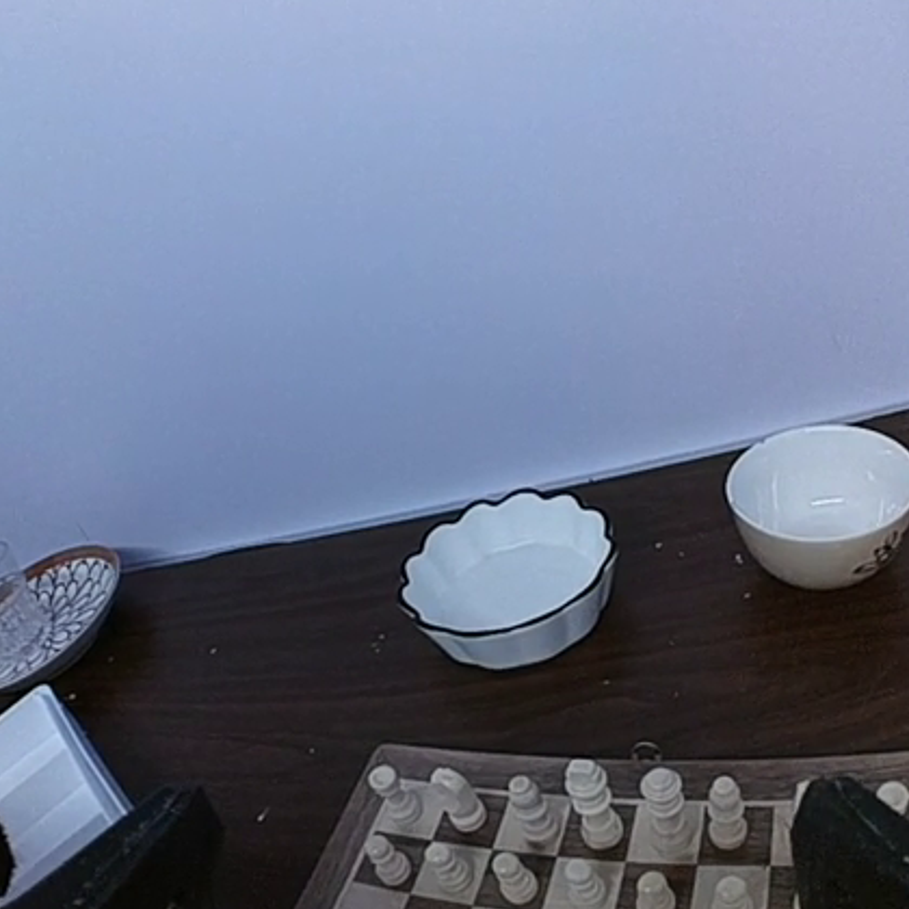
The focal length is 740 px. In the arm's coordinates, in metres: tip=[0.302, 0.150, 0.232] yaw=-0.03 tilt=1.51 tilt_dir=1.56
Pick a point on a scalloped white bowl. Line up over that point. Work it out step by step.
Scalloped white bowl: at (507, 583)
Where the gripper would land: below the picture
Offset right in the picture ≈ -0.061 m
Offset up in the picture ≈ 0.336 m
Picture right, in the arm's axes = (cos(yaw), sin(yaw)) = (cos(-0.03), sin(-0.03)) = (1.000, -0.030)
Picture up, in the arm's axes = (-sin(yaw), cos(yaw)) = (0.030, 1.000)
Move = offset right * picture right + offset up * picture up = -0.061 * (1.000, -0.030) + 0.336 * (0.030, 1.000) = (-0.051, 0.338) m
New position = tip + move = (0.302, 0.150) + (-0.051, 0.338) = (0.251, 0.488) m
Distance to move = sqrt((-0.051)^2 + 0.338^2) = 0.342 m
Lined up to begin with (within 0.02 m)? 0.342 >= 0.02, so no
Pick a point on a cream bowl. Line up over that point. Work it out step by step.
Cream bowl: at (823, 496)
Where the gripper would land: below the picture
Offset right in the picture ≈ 0.153 m
Offset up in the picture ≈ 0.312 m
Picture right, in the arm's axes = (cos(yaw), sin(yaw)) = (cos(-0.03), sin(-0.03)) = (1.000, -0.030)
Picture up, in the arm's axes = (-sin(yaw), cos(yaw)) = (0.030, 1.000)
Move = offset right * picture right + offset up * picture up = 0.153 * (1.000, -0.030) + 0.312 * (0.030, 1.000) = (0.162, 0.307) m
New position = tip + move = (0.302, 0.150) + (0.162, 0.307) = (0.464, 0.457) m
Distance to move = sqrt(0.162^2 + 0.307^2) = 0.347 m
Lined up to begin with (within 0.02 m)? 0.347 >= 0.02, so no
